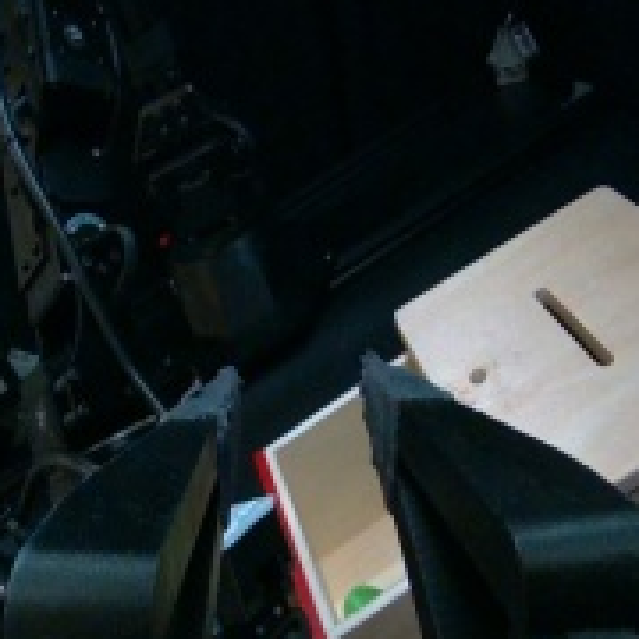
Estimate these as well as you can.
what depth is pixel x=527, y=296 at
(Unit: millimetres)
340
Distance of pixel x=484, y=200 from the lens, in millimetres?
636
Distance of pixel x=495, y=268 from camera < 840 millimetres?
yes
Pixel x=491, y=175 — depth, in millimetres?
642
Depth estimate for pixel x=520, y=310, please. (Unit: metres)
0.335
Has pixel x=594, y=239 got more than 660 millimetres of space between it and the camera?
no
